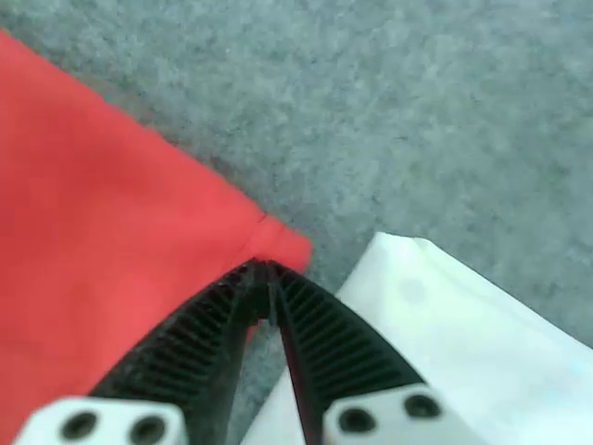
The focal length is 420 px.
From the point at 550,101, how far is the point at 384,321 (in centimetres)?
10.6

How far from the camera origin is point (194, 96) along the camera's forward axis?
0.142 m

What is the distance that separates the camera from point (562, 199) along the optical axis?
171mm

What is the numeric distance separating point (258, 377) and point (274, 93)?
0.108 metres

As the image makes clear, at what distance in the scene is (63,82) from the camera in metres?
0.130

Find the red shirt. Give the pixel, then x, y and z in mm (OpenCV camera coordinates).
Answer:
(102,250), at (-62, 11, 138)

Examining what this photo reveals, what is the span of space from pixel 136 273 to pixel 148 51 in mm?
73

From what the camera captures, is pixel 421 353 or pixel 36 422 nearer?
pixel 36 422

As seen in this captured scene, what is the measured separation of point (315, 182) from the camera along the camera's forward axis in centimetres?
15.4

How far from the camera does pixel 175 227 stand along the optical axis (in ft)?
0.455

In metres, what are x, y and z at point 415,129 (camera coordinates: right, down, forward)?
(0.046, -0.033, 0.156)

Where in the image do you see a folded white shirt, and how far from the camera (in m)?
(445, 334), 0.152 m

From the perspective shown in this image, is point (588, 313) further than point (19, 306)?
Yes

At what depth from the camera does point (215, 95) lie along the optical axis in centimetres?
14.3

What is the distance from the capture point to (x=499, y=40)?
154 millimetres

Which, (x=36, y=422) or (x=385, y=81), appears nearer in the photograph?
(x=36, y=422)

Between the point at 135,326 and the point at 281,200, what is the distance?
0.218ft

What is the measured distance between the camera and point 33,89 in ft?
0.422

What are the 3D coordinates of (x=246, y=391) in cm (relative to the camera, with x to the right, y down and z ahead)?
(-1.8, 6.9, 16.7)
